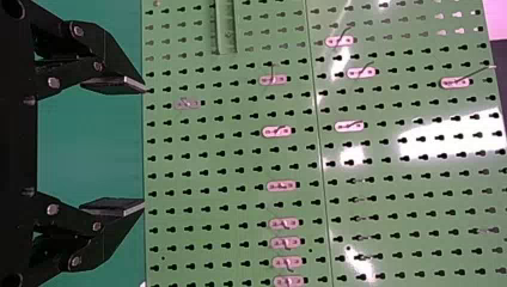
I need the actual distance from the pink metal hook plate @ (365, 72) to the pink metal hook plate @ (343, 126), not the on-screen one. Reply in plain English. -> The vector from the pink metal hook plate @ (365, 72) to the pink metal hook plate @ (343, 126) has a length of 164 mm.
